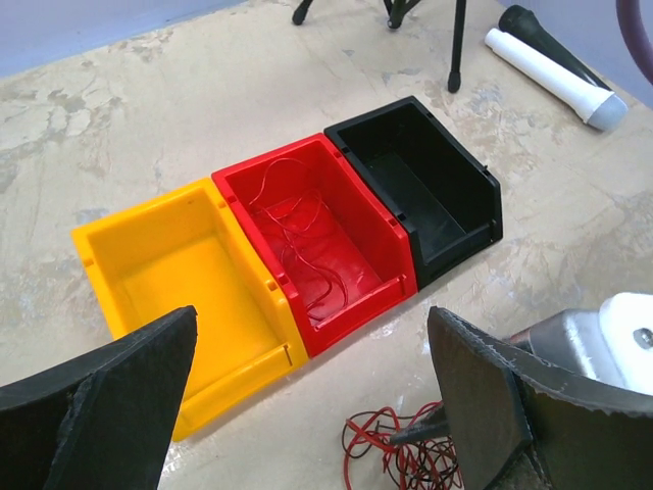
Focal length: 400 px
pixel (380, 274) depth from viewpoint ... 41cm
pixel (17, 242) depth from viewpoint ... 38cm
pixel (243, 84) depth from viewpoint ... 53cm
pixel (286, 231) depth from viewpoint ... 42cm
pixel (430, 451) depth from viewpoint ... 33cm
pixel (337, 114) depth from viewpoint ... 52cm
